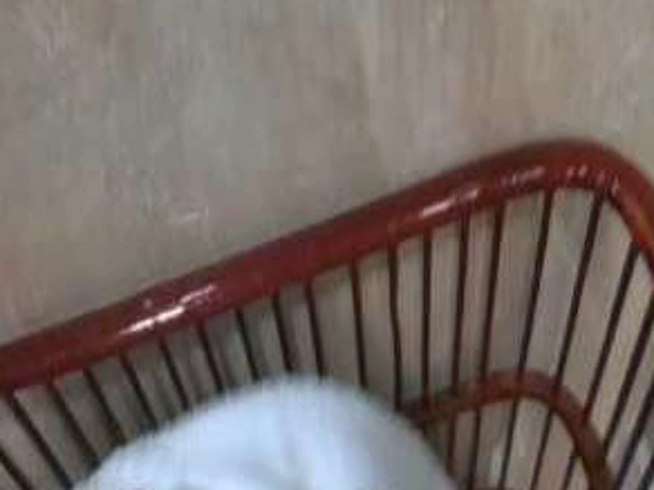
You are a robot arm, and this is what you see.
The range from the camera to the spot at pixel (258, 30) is 23.9 cm.
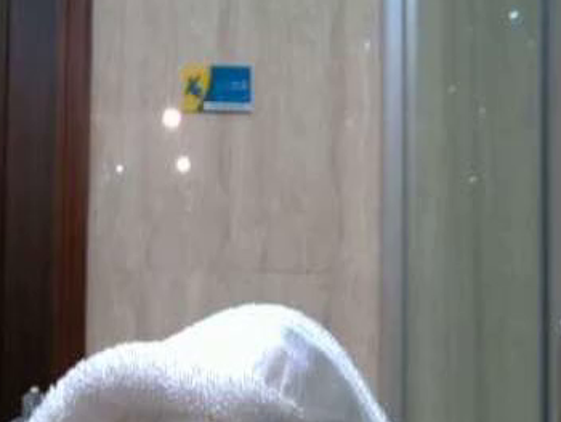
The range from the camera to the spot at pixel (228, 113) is 92.6 cm.
